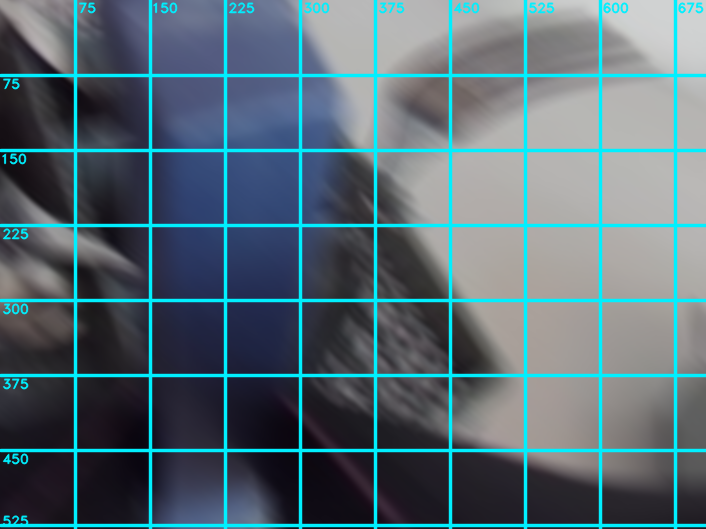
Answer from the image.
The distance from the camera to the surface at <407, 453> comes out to 7 cm.
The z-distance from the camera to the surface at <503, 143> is 40 cm.
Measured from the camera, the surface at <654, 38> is 50 cm away.
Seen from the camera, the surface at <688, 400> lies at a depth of 28 cm.
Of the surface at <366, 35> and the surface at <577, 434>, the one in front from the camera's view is the surface at <577, 434>.
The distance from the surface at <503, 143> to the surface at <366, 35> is 12 cm.
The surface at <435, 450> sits 7 cm from the camera.
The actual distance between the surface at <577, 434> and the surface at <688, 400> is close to 5 cm.
